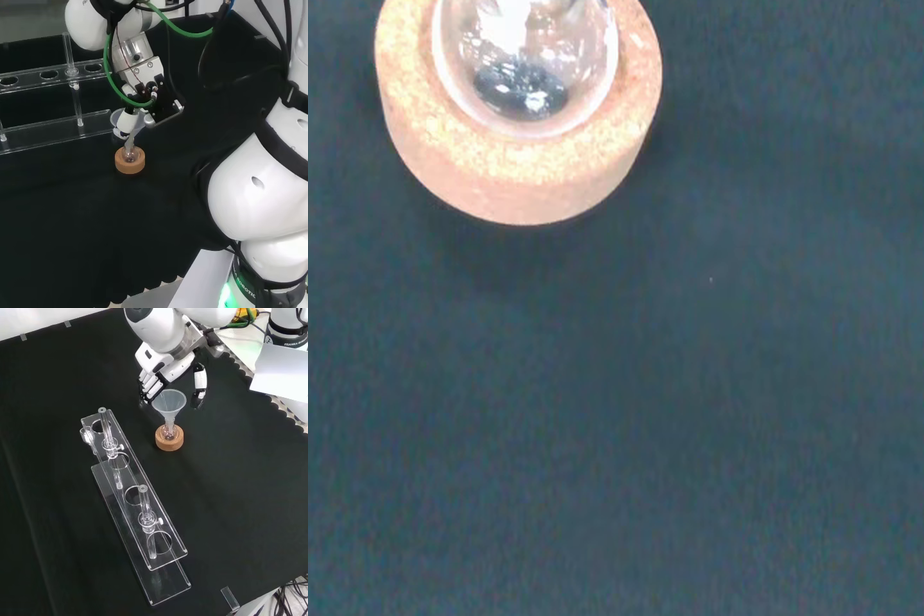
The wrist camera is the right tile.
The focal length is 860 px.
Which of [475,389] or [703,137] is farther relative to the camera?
[703,137]

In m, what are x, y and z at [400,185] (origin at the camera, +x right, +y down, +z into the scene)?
(-0.063, -0.036, 0.255)

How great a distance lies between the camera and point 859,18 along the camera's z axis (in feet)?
0.98

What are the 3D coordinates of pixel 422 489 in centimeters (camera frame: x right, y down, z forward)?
(-5.2, 4.8, 23.3)

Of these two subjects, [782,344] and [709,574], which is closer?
[709,574]

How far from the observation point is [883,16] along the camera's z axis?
302 millimetres

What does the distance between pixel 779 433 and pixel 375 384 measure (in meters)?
0.12

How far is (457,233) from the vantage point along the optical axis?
0.25 metres

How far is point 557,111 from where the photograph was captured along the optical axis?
0.778ft

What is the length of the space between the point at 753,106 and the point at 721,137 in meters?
0.02

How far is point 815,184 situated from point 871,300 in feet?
0.14

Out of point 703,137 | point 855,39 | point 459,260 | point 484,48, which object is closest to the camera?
point 484,48

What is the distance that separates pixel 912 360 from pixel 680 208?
0.286ft

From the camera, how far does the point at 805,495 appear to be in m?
0.25

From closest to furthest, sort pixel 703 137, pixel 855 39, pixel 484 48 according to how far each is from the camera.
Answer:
pixel 484 48
pixel 703 137
pixel 855 39

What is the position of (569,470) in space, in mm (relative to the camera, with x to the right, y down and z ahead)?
(-13, 45, 241)

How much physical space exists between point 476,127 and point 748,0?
0.12 metres

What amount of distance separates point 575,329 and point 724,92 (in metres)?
0.10

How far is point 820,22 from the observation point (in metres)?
0.30

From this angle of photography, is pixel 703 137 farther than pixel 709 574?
Yes

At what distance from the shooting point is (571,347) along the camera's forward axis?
251 mm

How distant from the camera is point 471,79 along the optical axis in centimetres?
23.4

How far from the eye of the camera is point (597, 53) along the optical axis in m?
0.24
